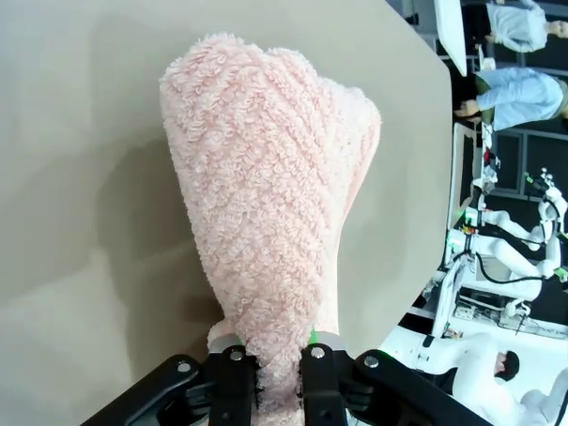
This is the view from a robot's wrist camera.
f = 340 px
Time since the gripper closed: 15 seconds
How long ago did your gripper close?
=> 15 seconds ago
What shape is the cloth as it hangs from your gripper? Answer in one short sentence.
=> It is narrow where it is gripped and fans out wider at the other end.
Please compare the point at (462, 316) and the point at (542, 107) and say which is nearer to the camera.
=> the point at (542, 107)
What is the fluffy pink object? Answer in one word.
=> Towel
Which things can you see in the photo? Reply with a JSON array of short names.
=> ["towel", "gripper", "table", "people", "robot arms"]
